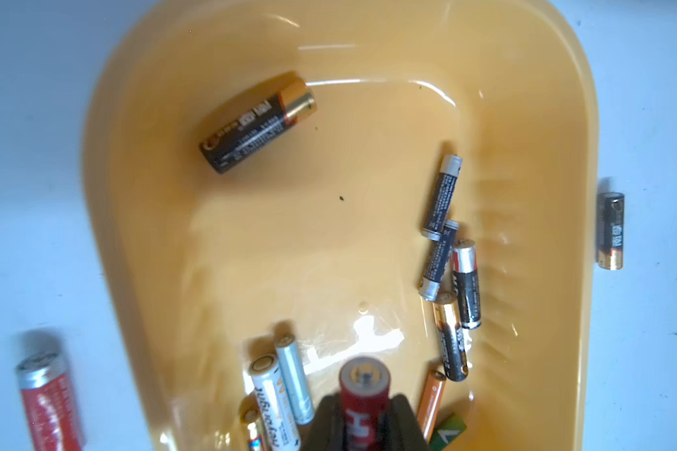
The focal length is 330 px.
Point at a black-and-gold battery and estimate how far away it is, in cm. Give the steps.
Pixel: (287, 107)
Opposite edges: (207, 160), (310, 91)
Size in the image = sqrt((310 - 207)**2 + (160 - 91)**2) = 124 px
Real size ~ 4.8 cm
Distance = focal length * real size / size in the image = 330 * 4.8 / 124 = 12.8 cm
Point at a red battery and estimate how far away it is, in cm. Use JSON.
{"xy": [45, 387], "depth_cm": 12.5}
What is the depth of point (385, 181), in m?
0.17
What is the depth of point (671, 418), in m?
0.31
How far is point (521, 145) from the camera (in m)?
0.15
